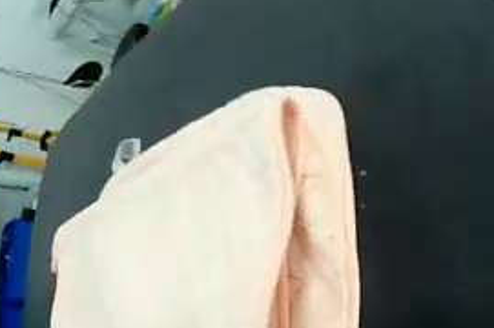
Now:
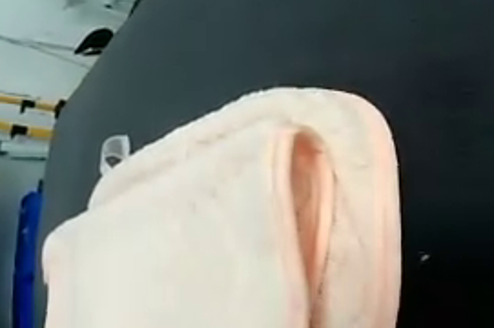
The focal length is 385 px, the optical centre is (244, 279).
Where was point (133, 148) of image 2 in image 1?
[144, 147]
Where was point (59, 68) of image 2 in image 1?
[45, 99]
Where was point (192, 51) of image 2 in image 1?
[196, 71]
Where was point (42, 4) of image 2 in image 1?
[33, 35]
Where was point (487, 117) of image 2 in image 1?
[397, 90]
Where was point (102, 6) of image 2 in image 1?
[89, 41]
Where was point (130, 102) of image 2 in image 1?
[133, 114]
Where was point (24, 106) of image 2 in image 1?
[11, 134]
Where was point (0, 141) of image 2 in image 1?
out of view
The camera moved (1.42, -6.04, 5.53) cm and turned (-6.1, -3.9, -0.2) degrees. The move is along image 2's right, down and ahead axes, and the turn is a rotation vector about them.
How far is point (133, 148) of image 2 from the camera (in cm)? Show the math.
Match in image 1: (144, 147)
Lens distortion: too large to triangulate
Depth by eye: about 30.1 cm
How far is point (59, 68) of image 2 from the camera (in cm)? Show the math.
Match in image 1: (45, 99)
Lens distortion: too large to triangulate
Depth by eye: about 192.3 cm
